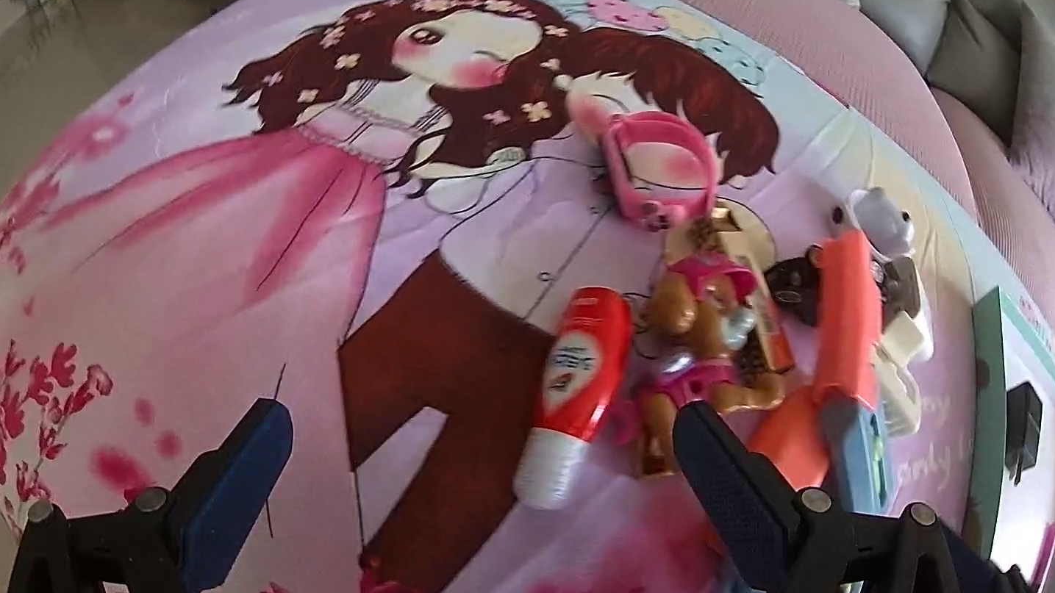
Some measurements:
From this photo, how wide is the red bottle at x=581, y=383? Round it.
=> The real width of the red bottle at x=581, y=383 is roughly 2 cm.
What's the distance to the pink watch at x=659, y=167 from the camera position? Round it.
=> From the viewpoint of this photo, the pink watch at x=659, y=167 is 20 cm away.
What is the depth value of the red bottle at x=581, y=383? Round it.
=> Relative to the camera, the red bottle at x=581, y=383 sits at a depth of 13 cm.
